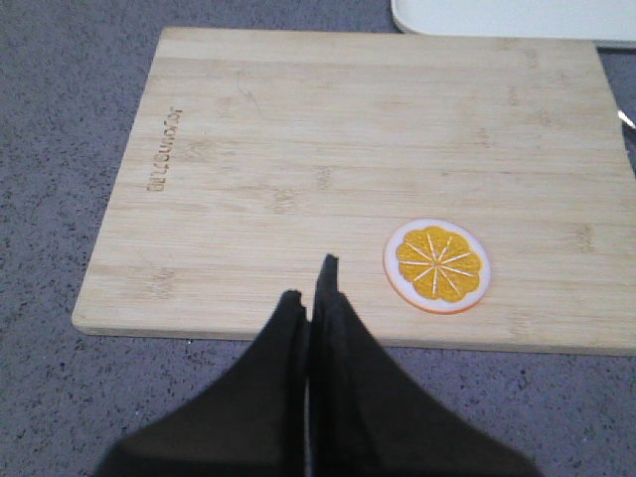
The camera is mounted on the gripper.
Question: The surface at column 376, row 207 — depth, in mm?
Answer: 293

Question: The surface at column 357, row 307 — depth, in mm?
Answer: 259

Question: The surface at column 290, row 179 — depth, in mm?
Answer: 304

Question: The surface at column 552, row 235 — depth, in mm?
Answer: 284

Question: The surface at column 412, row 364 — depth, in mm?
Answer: 259

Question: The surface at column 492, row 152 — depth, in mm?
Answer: 316

